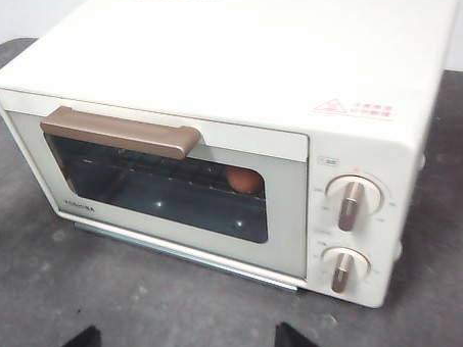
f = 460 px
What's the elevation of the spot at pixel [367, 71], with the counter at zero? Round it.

8 inches

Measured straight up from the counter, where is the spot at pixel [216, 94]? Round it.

8 inches

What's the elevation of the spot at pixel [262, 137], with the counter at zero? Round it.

7 inches

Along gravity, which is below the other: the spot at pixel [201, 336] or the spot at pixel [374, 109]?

the spot at pixel [201, 336]

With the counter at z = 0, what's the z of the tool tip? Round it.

11 inches

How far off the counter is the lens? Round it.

15 inches

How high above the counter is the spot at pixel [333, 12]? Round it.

8 inches

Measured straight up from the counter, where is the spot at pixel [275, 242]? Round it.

3 inches

